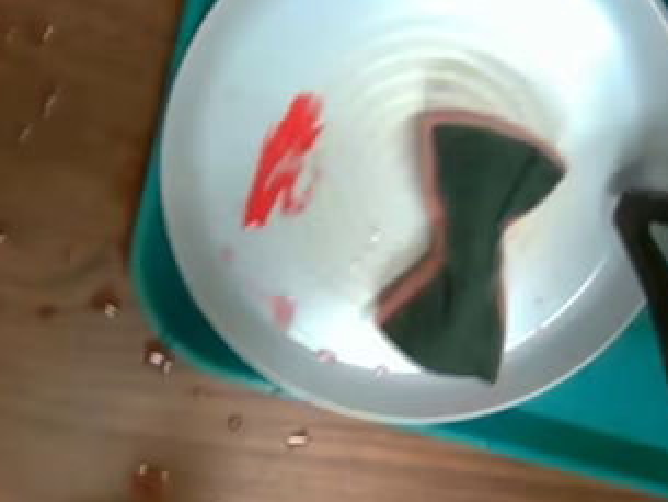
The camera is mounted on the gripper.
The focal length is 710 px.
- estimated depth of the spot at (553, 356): 0.280 meters.
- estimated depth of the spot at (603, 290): 0.278 meters.
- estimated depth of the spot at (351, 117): 0.261 meters.
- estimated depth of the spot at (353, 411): 0.274 meters.
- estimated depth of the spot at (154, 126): 0.265 meters.
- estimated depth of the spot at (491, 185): 0.240 meters.
